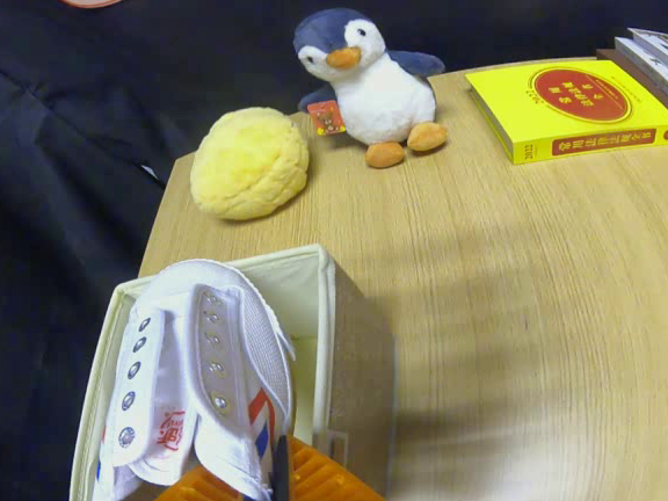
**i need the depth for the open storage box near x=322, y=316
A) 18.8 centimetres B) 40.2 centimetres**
A)

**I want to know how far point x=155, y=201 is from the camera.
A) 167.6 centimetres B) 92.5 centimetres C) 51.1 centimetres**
B)

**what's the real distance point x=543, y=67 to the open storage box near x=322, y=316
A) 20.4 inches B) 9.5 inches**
A)

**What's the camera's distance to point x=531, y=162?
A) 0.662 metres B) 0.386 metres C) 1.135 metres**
B)

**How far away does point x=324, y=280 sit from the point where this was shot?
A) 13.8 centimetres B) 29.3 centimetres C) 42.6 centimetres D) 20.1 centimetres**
D)

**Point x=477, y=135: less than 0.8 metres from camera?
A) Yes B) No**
A)

